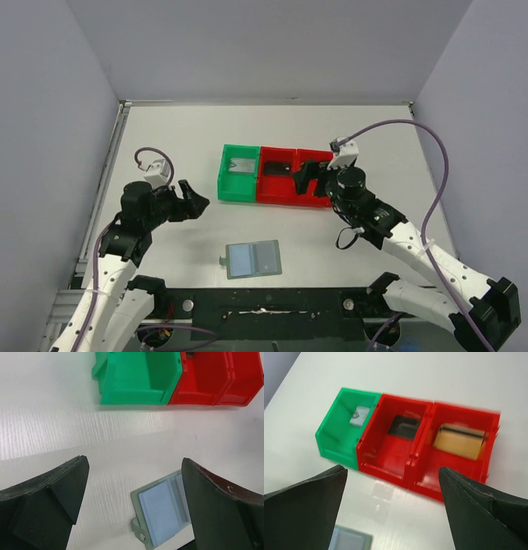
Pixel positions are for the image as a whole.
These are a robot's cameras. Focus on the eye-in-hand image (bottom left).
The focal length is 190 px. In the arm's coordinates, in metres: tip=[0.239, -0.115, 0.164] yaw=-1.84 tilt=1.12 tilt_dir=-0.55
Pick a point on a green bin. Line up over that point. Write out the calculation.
Green bin: at (133, 395)
Going straight down, the gripper lands at: (85, 463)
Gap right in the image ≈ 0.059 m
Gap up in the image ≈ 0.106 m
Image right, in the arm's axes = (cos(yaw), sin(yaw)) = (cos(-1.84), sin(-1.84)) = (-0.266, -0.964)
Image up, in the arm's axes = (-sin(yaw), cos(yaw)) = (0.964, -0.266)
Move = gap right · image right + gap up · image up = 0.059 · (-0.266, -0.964) + 0.106 · (0.964, -0.266) = (0.086, -0.085) m
Goal = tip + move = (0.239, -0.115) + (0.086, -0.085) = (0.325, -0.200) m
Distance to move = √(0.086² + (-0.085)²) = 0.121 m
Lined up already (within 0.02 m)? 0.121 ≥ 0.02, so no
